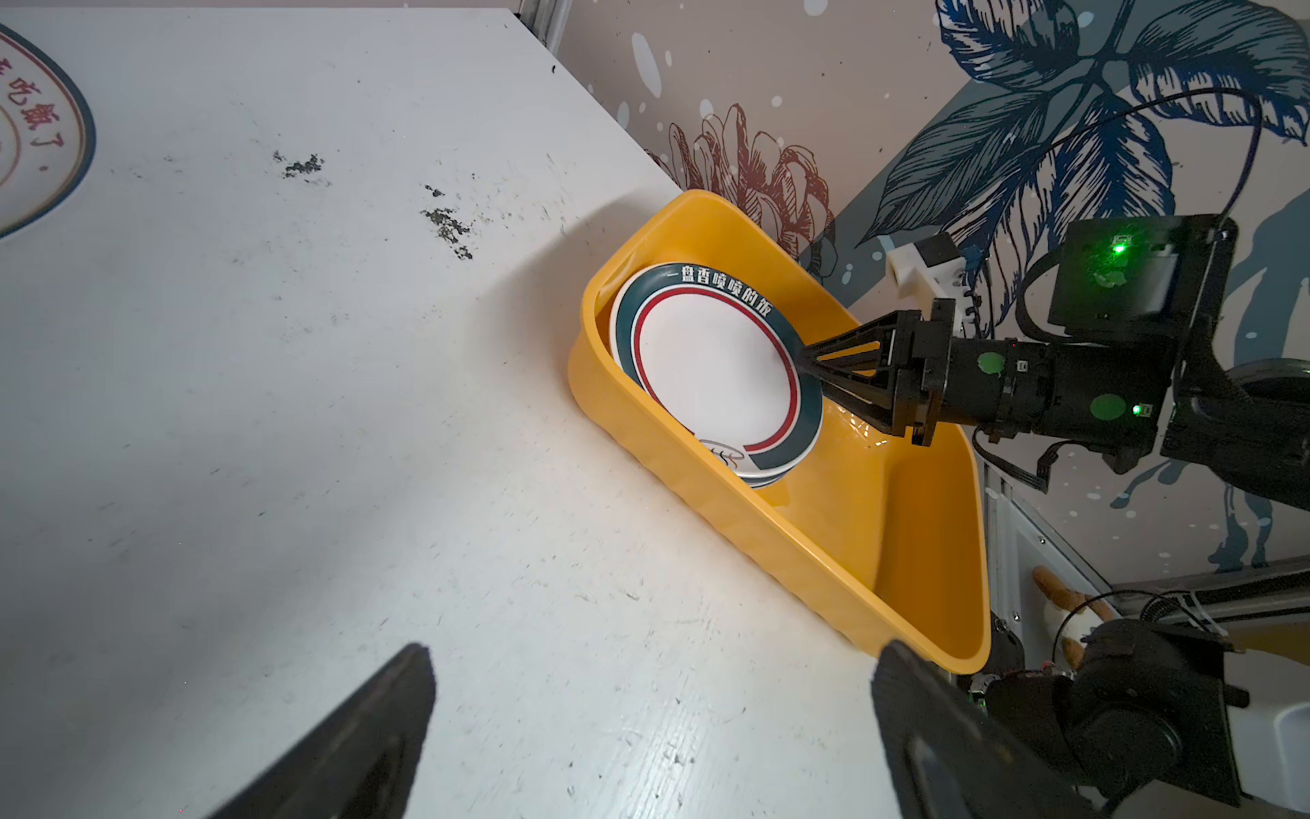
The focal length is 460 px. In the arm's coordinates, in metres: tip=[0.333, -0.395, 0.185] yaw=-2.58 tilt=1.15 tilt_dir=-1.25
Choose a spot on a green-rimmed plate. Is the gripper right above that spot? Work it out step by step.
Green-rimmed plate: at (703, 339)
Where the gripper would land: (477, 719)
Gap right in the picture ≈ 0.120 m
Gap up in the picture ≈ 0.241 m
Picture right, in the arm's axes = (cos(yaw), sin(yaw)) = (cos(-2.58), sin(-2.58)) = (-0.846, -0.533)
Picture up, in the arm's axes = (-sin(yaw), cos(yaw)) = (0.533, -0.846)
Move = gap right · picture right + gap up · picture up = 0.120 · (-0.846, -0.533) + 0.241 · (0.533, -0.846) = (0.027, -0.268) m
Target = tip + move = (0.333, -0.395) + (0.027, -0.268) = (0.360, -0.663) m
Distance to move = √(0.027² + (-0.268)²) = 0.269 m
Lined up (within 0.02 m)? 0.269 ≥ 0.02, so no
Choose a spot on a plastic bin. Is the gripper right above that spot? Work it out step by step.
Plastic bin: at (866, 530)
Where the gripper would land: (477, 719)
Gap right in the picture ≈ 0.312 m
Gap up in the picture ≈ 0.138 m
Picture right, in the arm's axes = (cos(yaw), sin(yaw)) = (cos(-2.58), sin(-2.58)) = (-0.846, -0.533)
Picture up, in the arm's axes = (-sin(yaw), cos(yaw)) = (0.533, -0.846)
Move = gap right · picture right + gap up · picture up = 0.312 · (-0.846, -0.533) + 0.138 · (0.533, -0.846) = (-0.190, -0.283) m
Target = tip + move = (0.333, -0.395) + (-0.190, -0.283) = (0.143, -0.678) m
Distance to move = √((-0.190)² + (-0.283)²) = 0.341 m
Lined up (within 0.02 m)? 0.341 ≥ 0.02, so no
